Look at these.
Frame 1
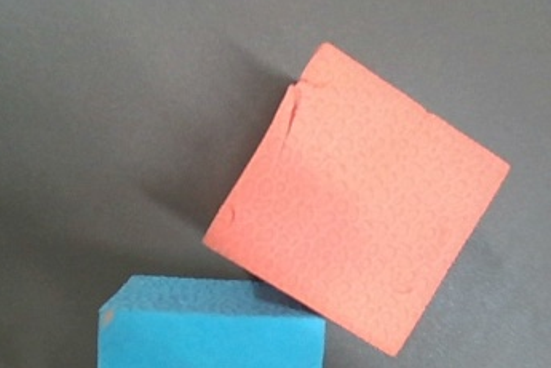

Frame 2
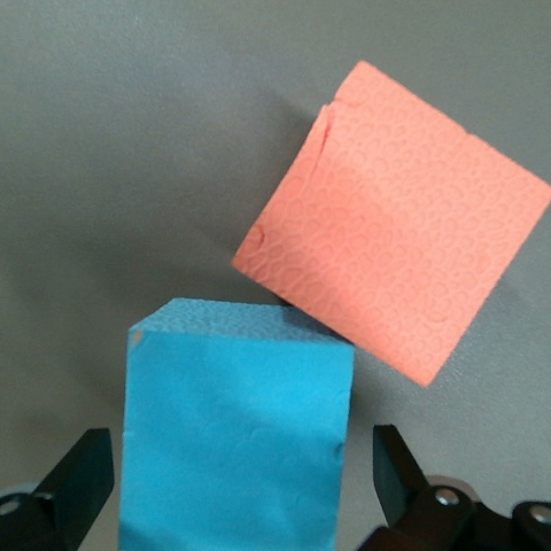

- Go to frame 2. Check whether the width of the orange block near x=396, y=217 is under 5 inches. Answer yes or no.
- yes
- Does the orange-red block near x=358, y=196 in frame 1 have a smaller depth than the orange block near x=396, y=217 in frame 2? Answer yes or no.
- no
